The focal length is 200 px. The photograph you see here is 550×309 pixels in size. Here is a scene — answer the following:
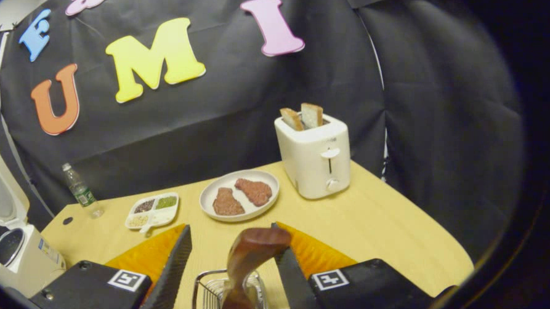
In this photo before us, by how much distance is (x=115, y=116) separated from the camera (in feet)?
1.714

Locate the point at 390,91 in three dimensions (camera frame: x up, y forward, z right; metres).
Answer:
(0.304, 0.734, 0.539)

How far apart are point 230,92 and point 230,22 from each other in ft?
1.053

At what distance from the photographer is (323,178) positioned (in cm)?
39.4

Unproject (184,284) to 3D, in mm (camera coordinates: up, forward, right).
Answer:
(-246, 231, -130)

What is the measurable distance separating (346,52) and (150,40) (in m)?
0.785

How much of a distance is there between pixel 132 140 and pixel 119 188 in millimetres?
241

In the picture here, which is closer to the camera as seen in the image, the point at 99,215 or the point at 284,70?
the point at 99,215

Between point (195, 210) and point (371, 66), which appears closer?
point (195, 210)

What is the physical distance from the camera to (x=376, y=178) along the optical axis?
44.0cm

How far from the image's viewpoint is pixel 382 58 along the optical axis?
26.73 inches

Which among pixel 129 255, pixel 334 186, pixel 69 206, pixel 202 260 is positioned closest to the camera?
pixel 129 255

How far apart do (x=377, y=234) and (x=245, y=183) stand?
0.347 m

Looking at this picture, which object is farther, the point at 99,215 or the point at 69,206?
the point at 69,206

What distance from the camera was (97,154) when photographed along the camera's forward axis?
0.525m

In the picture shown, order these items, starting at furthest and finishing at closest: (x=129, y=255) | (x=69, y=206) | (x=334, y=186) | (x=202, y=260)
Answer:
(x=69, y=206), (x=334, y=186), (x=202, y=260), (x=129, y=255)

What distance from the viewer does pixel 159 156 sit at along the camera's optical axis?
610mm

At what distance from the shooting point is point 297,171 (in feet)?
1.356

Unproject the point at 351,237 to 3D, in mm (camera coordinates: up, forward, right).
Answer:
(-160, 297, 141)

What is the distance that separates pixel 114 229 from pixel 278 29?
0.933 meters

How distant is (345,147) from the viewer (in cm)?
38.1

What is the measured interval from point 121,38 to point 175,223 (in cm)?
77.2

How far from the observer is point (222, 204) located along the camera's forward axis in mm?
431
